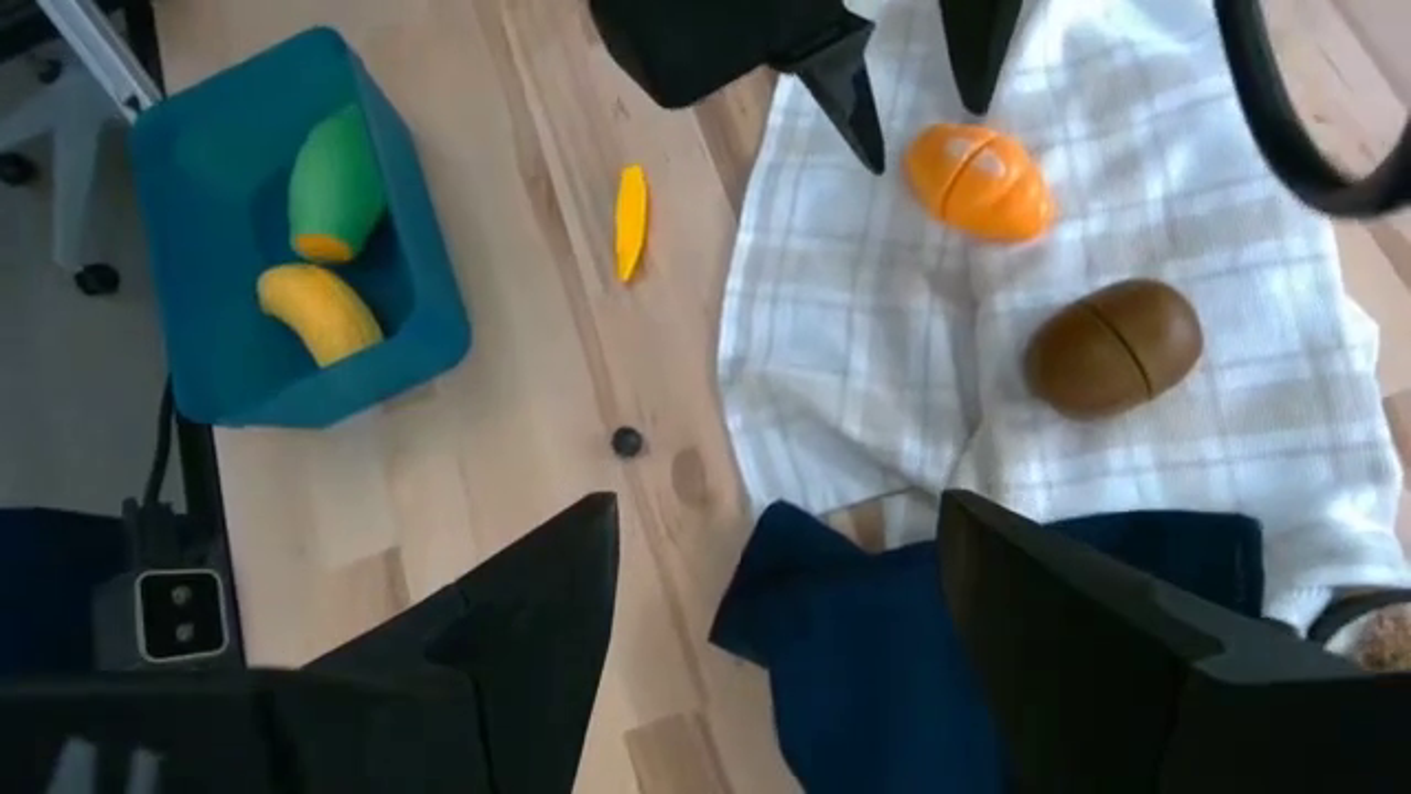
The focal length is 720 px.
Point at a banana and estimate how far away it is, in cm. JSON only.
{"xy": [311, 298], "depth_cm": 36.4}
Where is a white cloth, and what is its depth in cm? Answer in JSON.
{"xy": [885, 312], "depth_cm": 34.8}
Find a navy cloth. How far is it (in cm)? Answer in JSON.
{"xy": [830, 616], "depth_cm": 28.0}
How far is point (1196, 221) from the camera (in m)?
0.32
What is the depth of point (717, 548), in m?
0.34
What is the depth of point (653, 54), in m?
0.19
